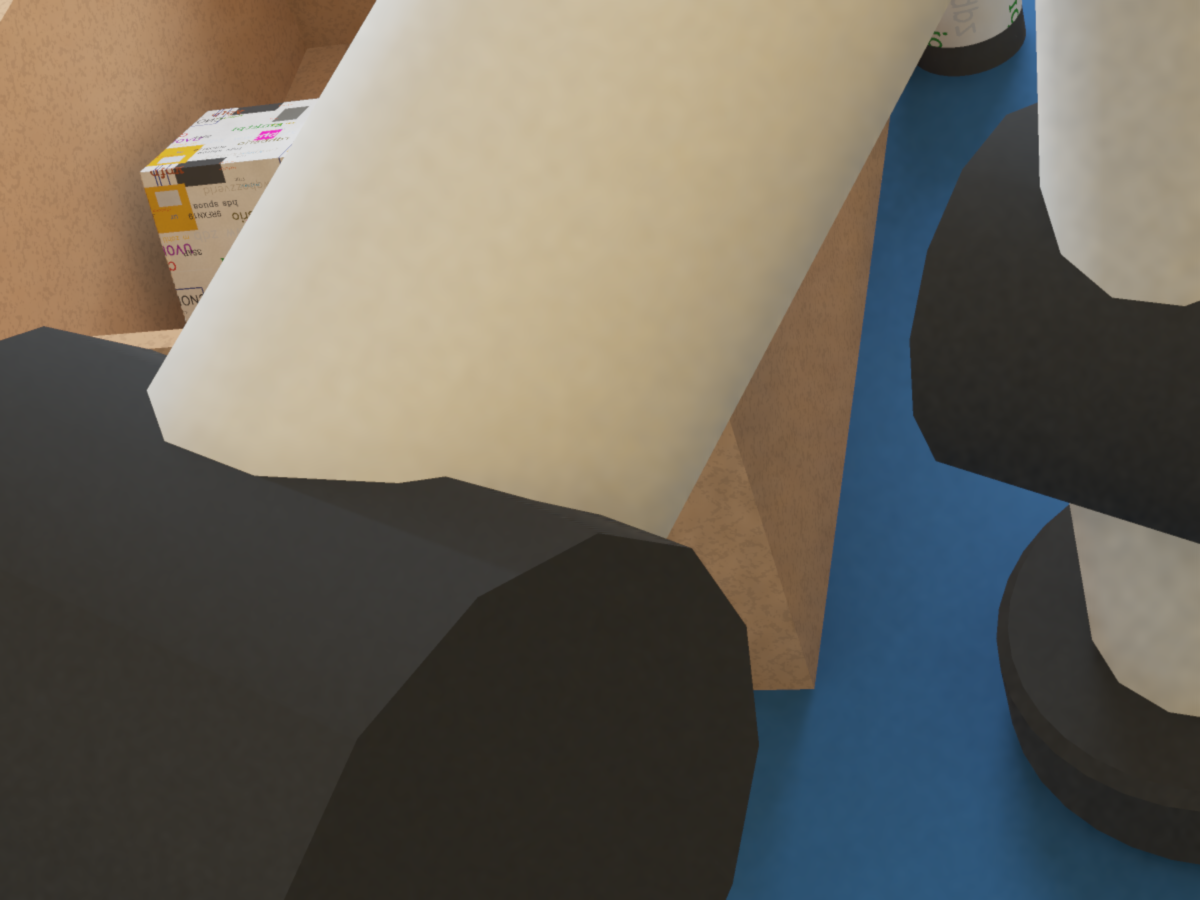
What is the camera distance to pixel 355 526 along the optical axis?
0.278 metres

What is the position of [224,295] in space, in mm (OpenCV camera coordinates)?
(-55, -22, 314)

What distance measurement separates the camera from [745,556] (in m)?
0.656

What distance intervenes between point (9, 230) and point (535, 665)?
1.870ft

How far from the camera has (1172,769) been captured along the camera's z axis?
0.602 metres

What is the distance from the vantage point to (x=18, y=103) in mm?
804

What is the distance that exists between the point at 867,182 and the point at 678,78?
1.782 ft

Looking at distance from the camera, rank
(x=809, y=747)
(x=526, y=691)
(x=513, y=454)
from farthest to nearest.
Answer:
(x=809, y=747) > (x=513, y=454) > (x=526, y=691)

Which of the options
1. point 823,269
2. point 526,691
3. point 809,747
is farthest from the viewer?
point 823,269

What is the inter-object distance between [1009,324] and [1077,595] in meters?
0.146

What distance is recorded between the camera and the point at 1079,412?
529mm

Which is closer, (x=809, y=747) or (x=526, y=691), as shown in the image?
(x=526, y=691)

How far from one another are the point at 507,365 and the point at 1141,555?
31.9 cm

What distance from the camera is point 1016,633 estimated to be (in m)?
0.649

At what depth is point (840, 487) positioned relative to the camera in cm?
75.6

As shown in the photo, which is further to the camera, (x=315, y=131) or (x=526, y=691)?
(x=315, y=131)

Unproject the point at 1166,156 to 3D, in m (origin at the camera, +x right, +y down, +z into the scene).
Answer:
(0.128, -0.066, 0.488)

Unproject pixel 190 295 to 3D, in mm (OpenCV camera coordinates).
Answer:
(-165, -62, 871)

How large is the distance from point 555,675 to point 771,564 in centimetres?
38.2

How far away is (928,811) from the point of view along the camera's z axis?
65.5cm

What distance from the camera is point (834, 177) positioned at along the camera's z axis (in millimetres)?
329

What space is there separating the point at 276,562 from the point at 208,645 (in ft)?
0.047
